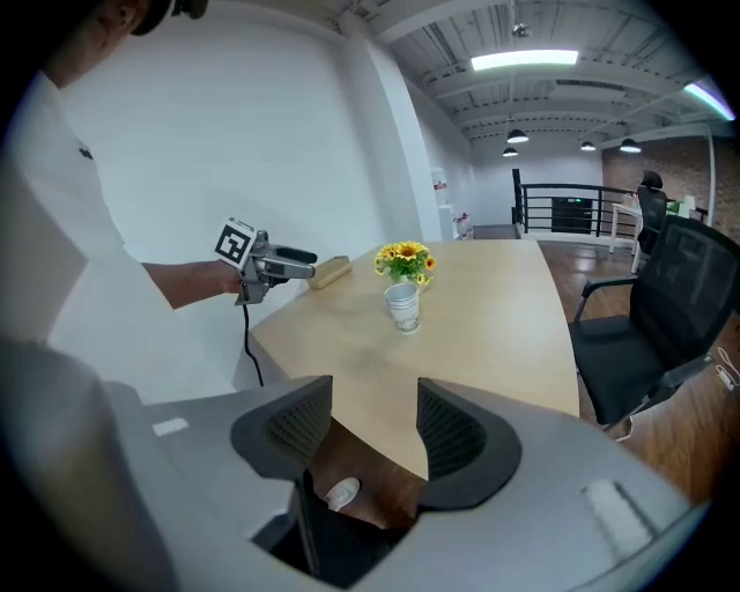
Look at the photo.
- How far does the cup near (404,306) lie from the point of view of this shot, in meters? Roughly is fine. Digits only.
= 0.37
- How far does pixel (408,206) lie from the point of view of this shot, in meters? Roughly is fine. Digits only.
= 1.28
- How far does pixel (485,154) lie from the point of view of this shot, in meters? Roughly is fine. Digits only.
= 3.89
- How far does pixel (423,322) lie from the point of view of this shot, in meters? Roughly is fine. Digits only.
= 0.43
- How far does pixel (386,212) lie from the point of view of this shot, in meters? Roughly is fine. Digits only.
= 1.37
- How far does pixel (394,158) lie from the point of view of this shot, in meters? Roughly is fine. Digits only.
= 1.12
